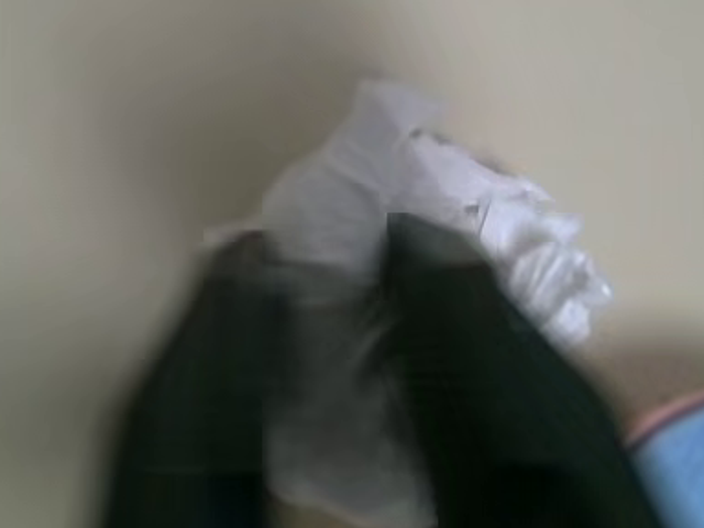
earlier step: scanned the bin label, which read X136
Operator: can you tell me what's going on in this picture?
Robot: a dark two-fingered gripper is over a pale surface with a crumpled white wad at its fingertips, and a bit of something blue with a pinkish rim shows in the corner.
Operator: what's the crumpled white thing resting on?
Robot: a pale, plain surface
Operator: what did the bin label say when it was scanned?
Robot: it said X136
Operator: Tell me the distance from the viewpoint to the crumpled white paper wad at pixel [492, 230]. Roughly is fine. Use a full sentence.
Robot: The crumpled white paper wad at pixel [492, 230] sits 11 centimeters from the camera.
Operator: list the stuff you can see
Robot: dark gripper fingers, a crumpled white wad, a pale surface, and part of a blue thing with a pinkish edge.
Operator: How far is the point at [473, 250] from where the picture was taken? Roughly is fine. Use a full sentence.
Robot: The z-distance from the camera to the point at [473, 250] is 8 centimeters.
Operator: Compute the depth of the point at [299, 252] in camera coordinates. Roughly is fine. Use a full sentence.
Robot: The point at [299, 252] appears at a camera distance of 9 centimeters.
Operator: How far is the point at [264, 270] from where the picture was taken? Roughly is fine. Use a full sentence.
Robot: The distance from the camera to the point at [264, 270] is 9 centimeters.
